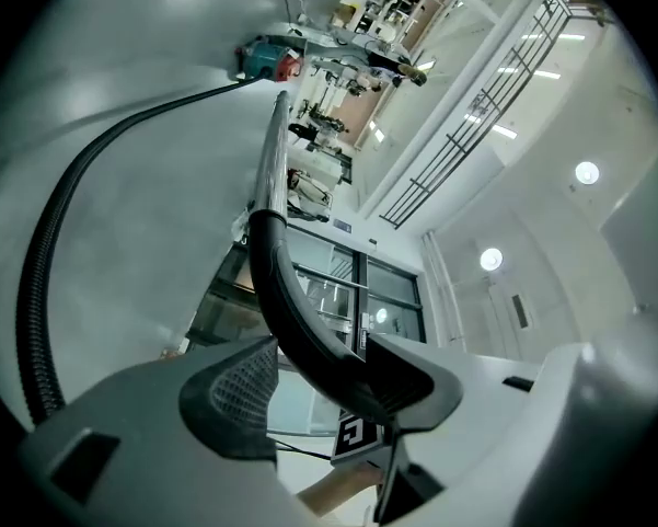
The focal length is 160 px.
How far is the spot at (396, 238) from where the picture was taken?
13.8 feet

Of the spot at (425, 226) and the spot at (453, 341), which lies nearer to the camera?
the spot at (453, 341)

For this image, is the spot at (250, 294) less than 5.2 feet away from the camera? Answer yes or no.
no

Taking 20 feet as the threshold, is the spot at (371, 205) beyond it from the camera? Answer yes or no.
no

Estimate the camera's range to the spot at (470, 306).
10.3 feet

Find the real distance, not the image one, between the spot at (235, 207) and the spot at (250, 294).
4.2 feet

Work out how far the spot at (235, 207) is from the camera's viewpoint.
6.8 feet

